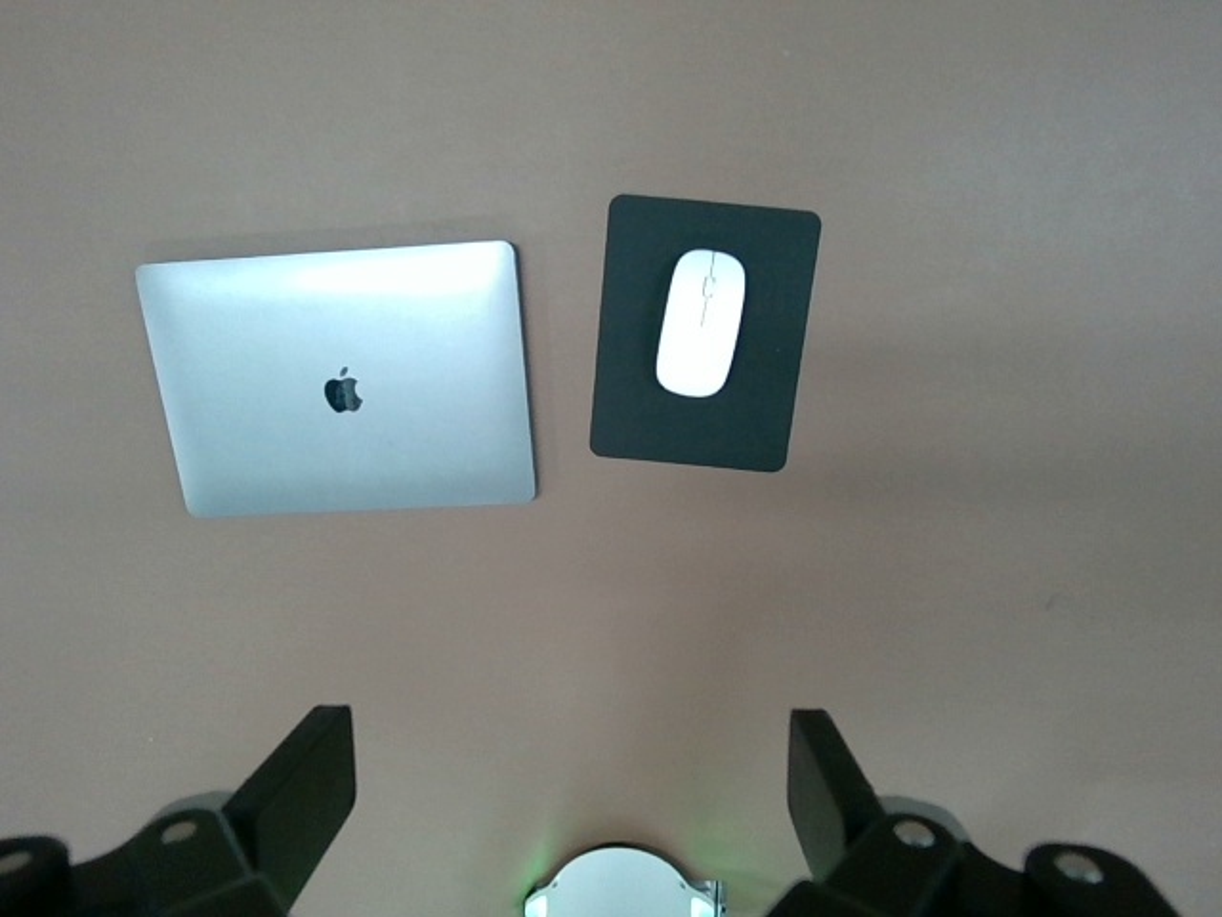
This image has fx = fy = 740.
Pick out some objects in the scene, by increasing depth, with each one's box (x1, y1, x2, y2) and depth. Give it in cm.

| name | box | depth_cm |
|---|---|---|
| white computer mouse | [657, 248, 745, 397] | 56.6 |
| silver laptop | [136, 241, 535, 516] | 60.1 |
| black mouse pad | [590, 195, 821, 472] | 61.3 |

